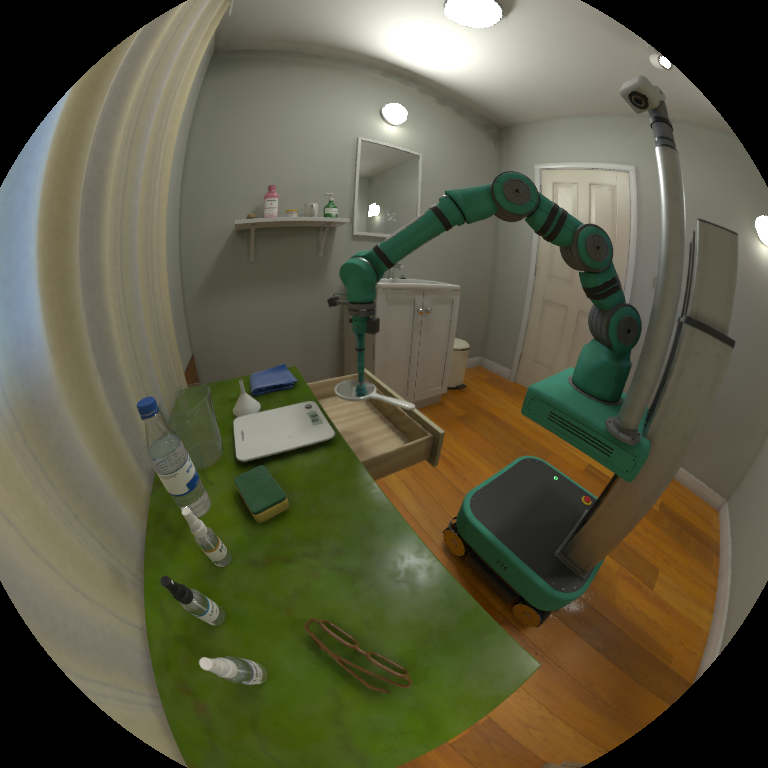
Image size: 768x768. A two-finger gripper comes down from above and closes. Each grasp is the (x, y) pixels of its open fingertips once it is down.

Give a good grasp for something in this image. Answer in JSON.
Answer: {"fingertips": [[339, 675], [371, 640]]}

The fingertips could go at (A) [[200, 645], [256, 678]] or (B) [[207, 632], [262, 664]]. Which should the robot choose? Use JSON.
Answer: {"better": "A", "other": "misses"}

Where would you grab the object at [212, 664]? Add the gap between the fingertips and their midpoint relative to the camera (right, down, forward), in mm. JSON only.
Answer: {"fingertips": [[198, 654], [253, 679]], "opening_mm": 59, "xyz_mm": [-140, 248, 94]}

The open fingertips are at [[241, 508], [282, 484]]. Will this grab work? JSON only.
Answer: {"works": true}

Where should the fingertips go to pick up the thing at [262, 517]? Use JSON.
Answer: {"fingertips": [[240, 506], [282, 485]]}

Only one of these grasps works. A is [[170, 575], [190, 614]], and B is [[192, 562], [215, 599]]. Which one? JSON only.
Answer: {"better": "A", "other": "misses"}

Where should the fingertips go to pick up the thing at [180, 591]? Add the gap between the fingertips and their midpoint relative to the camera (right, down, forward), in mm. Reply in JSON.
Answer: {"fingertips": [[173, 607], [189, 579]], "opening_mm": 42, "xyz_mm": [-211, 219, 147]}

